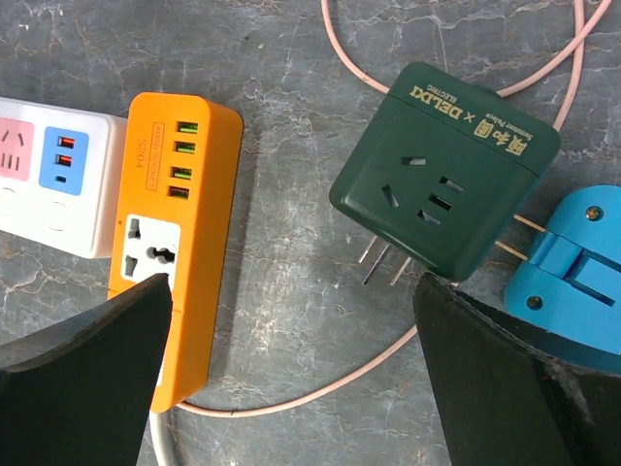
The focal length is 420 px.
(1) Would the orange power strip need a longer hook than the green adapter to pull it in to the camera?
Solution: yes
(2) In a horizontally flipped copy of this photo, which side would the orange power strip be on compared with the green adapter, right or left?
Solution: right
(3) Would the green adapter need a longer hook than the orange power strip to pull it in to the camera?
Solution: no
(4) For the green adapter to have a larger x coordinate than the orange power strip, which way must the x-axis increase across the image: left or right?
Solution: right
